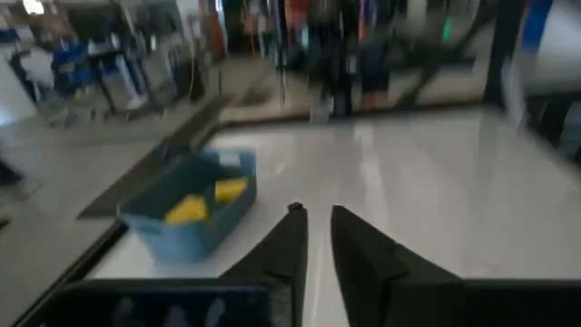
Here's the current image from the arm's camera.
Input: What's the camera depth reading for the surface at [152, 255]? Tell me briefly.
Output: It's about 44.0 cm away.
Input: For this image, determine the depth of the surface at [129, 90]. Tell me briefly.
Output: About 451.3 cm from the camera.
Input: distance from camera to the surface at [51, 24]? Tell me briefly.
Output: 398.3 cm or so.
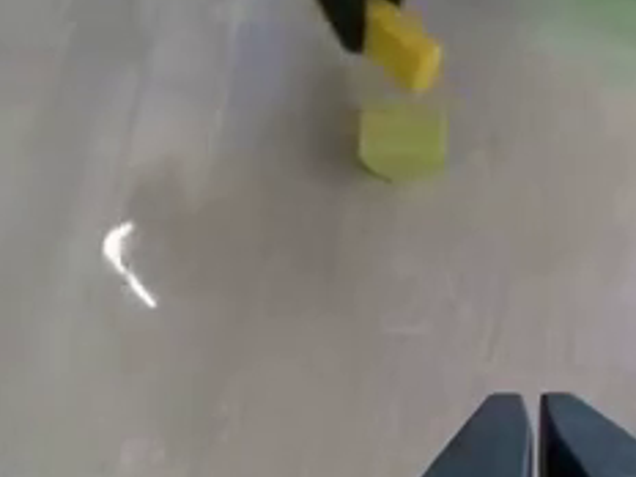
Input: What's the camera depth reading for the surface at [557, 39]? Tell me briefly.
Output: It's about 46.5 cm away.
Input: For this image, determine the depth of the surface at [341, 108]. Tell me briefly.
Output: About 40.4 cm from the camera.
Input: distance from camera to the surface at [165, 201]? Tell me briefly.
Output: 35.6 cm or so.
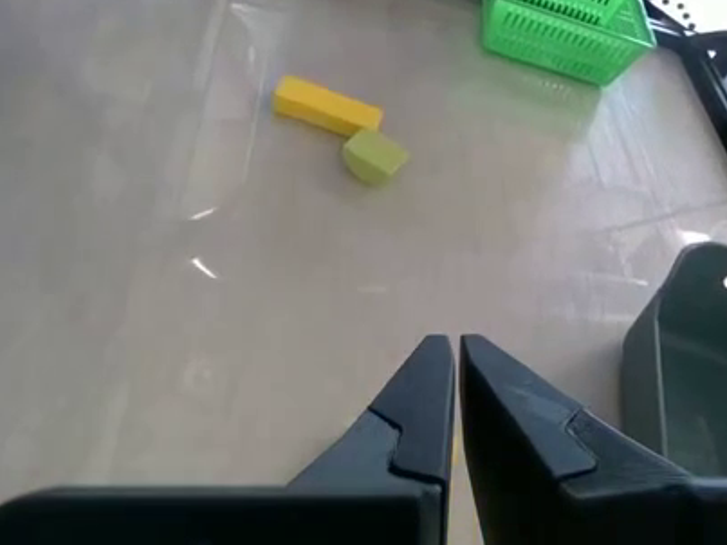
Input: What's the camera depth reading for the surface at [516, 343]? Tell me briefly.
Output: It's about 34.1 cm away.
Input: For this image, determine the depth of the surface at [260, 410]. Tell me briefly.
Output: About 28.7 cm from the camera.
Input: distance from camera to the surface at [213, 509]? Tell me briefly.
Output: 3.5 cm or so.
